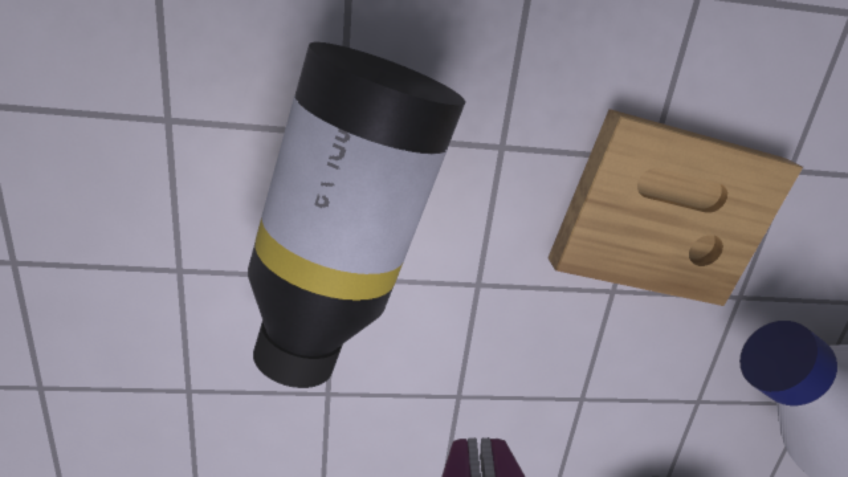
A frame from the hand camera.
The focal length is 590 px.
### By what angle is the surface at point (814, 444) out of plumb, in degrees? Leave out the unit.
28

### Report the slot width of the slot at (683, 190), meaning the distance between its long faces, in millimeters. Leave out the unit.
12

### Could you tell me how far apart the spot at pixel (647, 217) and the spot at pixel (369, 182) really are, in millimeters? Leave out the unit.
114

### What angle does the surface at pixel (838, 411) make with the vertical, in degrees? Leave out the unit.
61

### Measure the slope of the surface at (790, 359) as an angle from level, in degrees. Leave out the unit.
90

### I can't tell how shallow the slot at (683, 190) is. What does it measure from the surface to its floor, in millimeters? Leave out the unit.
4

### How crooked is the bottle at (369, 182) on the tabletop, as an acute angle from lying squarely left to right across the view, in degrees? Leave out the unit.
70

